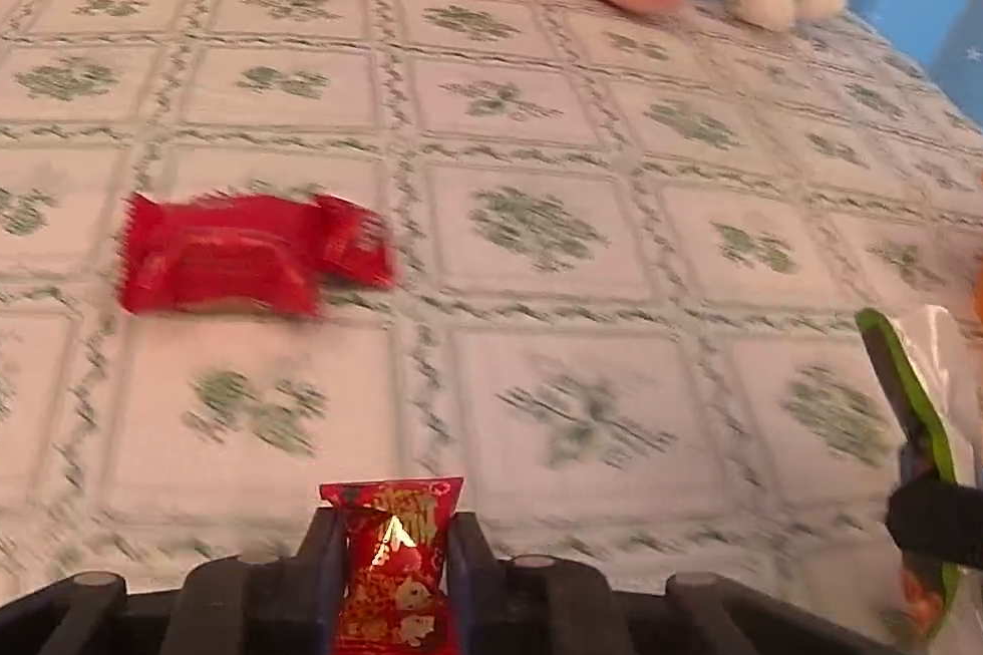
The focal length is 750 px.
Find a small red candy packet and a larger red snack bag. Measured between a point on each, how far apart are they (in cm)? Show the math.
Small red candy packet: pixel (392, 575), depth ~ 13.4 cm
Larger red snack bag: pixel (245, 254), depth ~ 21.8 cm
Gap in the image plane ~ 8.2 cm
Depth gap = 21.8 - 13.4 = 8.4 cm
Distance = sqrt(gap in the image plane**2 + depth gap**2) = sqrt(8.2**2 + 8.4**2) = 11.7 cm
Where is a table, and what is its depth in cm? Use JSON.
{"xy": [260, 93], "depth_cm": 31.7}
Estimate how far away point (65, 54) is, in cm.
32.4
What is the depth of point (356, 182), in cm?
28.7
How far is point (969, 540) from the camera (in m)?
0.130
